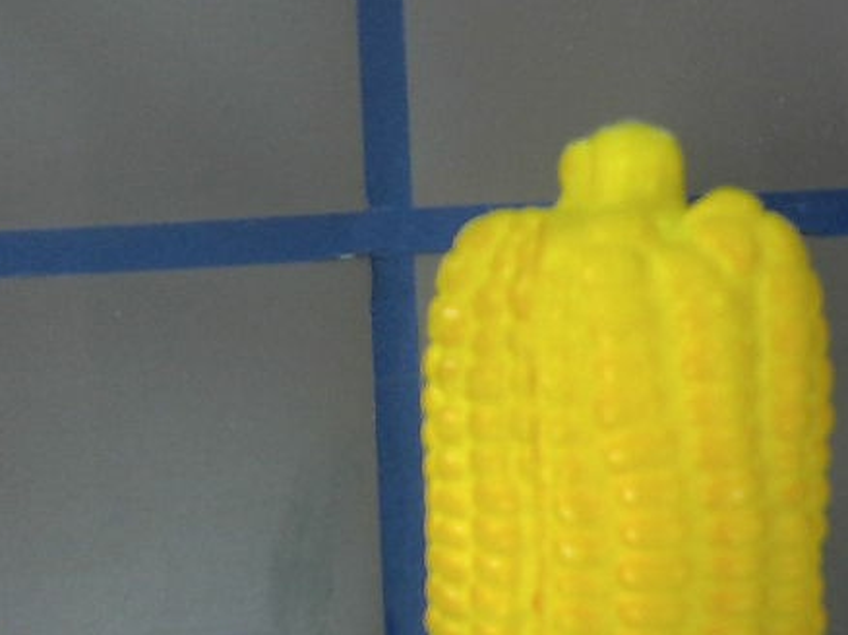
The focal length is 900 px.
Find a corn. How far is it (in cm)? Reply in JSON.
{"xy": [628, 413], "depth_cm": 9.3}
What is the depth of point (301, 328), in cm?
19.5
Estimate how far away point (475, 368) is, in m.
0.100
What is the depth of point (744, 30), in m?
0.189
